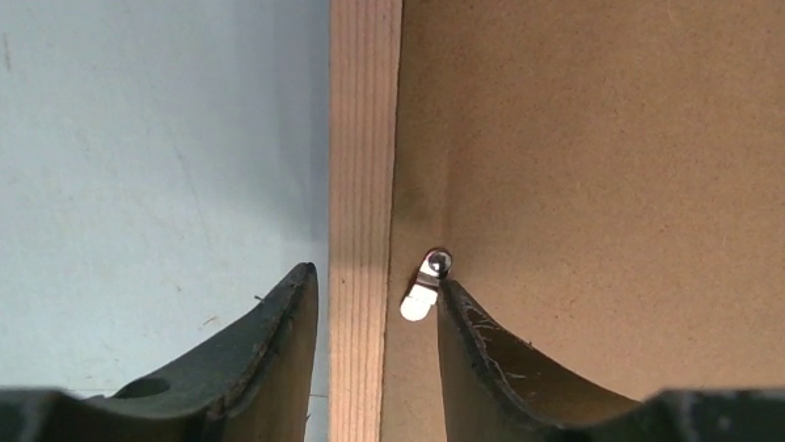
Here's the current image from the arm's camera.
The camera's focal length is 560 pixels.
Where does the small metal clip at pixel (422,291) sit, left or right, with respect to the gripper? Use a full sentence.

Horizontally, the small metal clip at pixel (422,291) is offset from the gripper to the right.

